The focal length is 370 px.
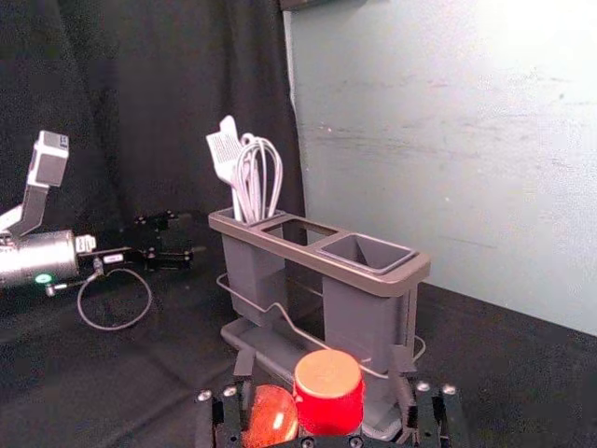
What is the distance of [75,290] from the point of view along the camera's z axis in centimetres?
57.7

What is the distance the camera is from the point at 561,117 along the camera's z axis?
619 millimetres

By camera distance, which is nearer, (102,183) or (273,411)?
(273,411)

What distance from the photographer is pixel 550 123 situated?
2.068 feet

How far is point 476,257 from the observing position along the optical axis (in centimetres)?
79.4

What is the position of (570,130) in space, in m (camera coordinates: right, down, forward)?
(0.461, -0.160, 0.615)

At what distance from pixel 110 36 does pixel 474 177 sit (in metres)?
0.806

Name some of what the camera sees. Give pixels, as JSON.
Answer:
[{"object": "cap", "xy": [328, 393]}]

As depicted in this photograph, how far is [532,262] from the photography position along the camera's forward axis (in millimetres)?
719

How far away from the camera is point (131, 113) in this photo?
2.703 feet

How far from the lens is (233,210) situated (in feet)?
1.351

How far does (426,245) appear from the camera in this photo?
2.849 ft

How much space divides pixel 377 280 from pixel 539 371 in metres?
0.257

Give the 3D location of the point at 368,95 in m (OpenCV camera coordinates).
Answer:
(0.165, -0.301, 0.852)

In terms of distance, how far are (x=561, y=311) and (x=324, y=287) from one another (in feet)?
2.143

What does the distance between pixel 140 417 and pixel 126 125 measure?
2.193ft

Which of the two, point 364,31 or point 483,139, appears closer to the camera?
point 483,139

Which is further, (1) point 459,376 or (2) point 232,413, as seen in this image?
(1) point 459,376
